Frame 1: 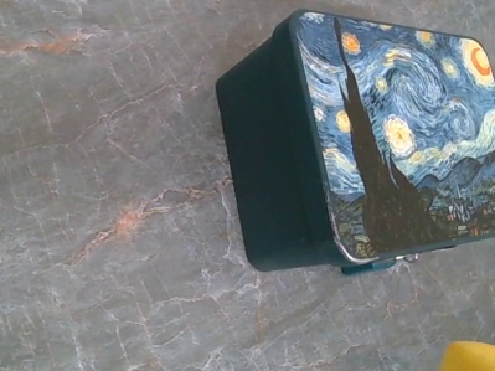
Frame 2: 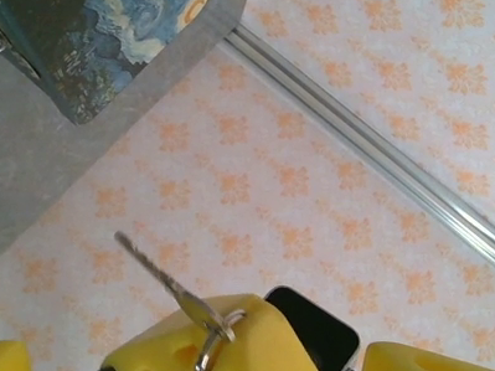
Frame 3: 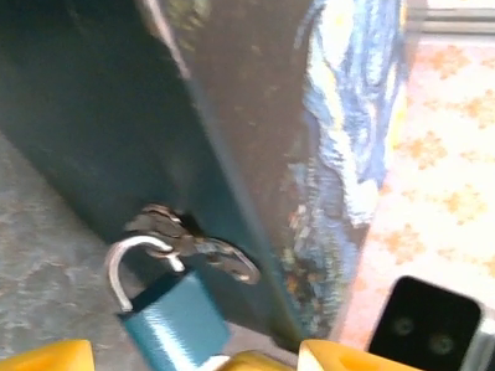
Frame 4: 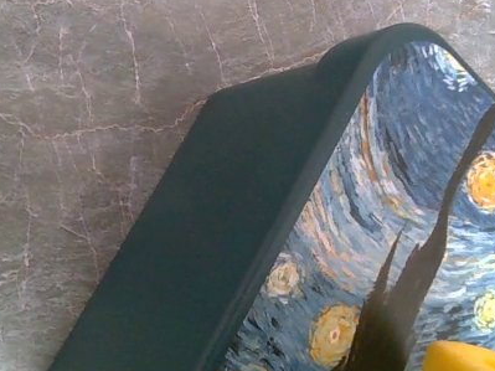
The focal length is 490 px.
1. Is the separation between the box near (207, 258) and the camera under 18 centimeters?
yep
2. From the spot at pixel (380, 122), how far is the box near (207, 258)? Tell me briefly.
Close to 4.1 centimeters.
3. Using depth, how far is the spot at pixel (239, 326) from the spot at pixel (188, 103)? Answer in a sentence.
They're about 9.0 centimeters apart.
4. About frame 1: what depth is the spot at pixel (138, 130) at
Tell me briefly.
Somewhere near 26.3 centimeters.
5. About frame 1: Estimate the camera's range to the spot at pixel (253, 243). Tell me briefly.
Looks like 27.8 centimeters.
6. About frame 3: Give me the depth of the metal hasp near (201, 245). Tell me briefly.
11.8 centimeters.
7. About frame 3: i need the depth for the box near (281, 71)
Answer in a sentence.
The box near (281, 71) sits about 10.3 centimeters away.
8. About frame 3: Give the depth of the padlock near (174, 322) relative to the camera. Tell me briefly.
About 12.5 centimeters from the camera.
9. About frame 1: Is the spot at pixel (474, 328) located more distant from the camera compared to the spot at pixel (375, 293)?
yep
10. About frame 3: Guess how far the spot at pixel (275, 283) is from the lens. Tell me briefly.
12.6 centimeters, roughly.
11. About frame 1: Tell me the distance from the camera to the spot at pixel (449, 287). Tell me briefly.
Around 38.5 centimeters.
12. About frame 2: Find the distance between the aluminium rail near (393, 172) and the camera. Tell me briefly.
78.5 centimeters, roughly.
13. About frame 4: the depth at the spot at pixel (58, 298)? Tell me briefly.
Roughly 13.6 centimeters from the viewpoint.
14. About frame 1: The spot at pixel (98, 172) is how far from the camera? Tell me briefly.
Maybe 24.4 centimeters.
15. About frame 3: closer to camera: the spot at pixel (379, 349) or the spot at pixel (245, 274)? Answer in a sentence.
It's the spot at pixel (245, 274).
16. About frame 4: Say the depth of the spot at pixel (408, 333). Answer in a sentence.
That's 9.8 centimeters.
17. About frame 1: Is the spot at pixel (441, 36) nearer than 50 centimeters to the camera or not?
yep
